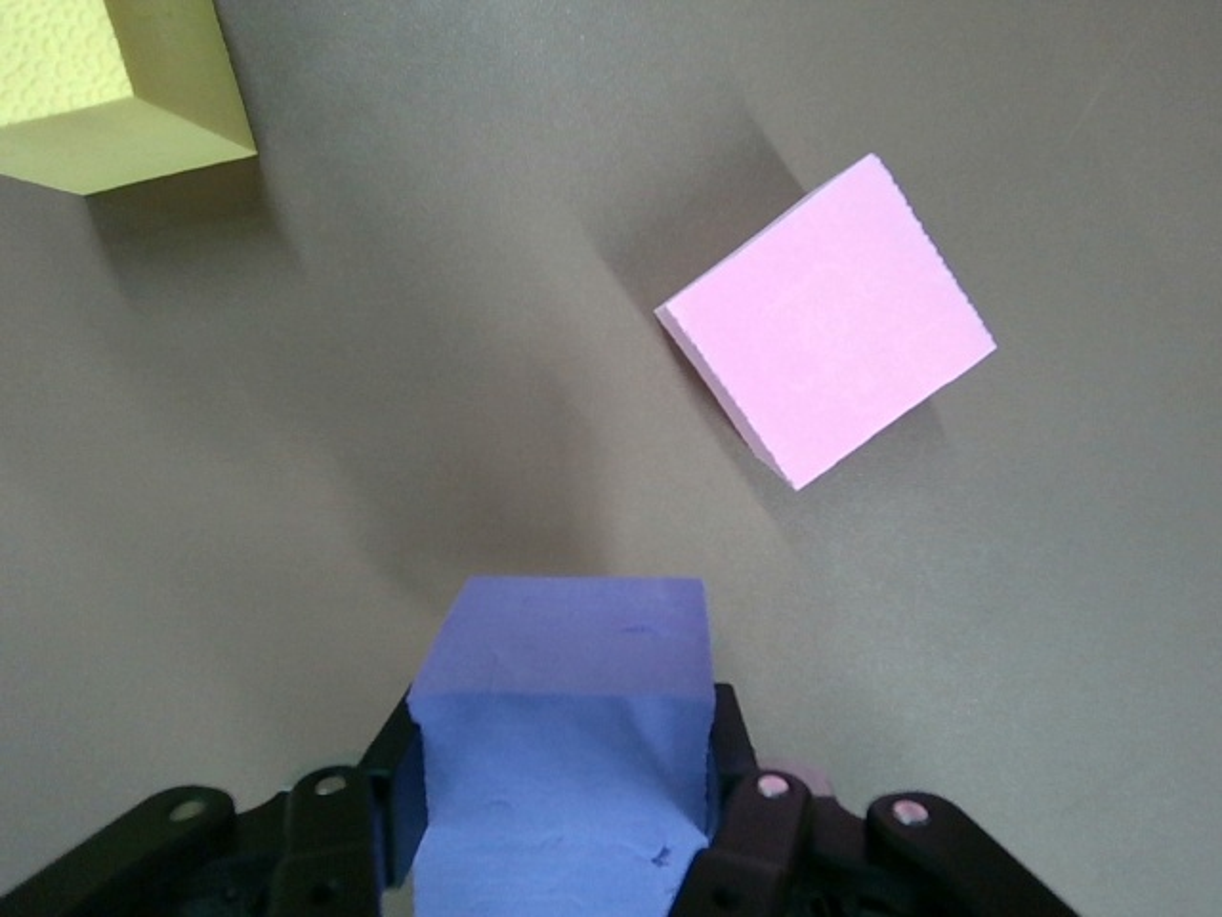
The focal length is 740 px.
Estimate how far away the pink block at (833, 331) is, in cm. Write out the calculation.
Actual size: about 5.9 cm
Edge pixels: (762, 231), (896, 419)
Size in pixels = sqrt((896 - 762)^2 + (419 - 231)^2) = 231 px
Depth = focal length * actual size / size in pixels = 740 * 5.9 / 231 = 18.9 cm
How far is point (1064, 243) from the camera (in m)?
0.240
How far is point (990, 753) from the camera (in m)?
0.272
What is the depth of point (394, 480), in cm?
25.5
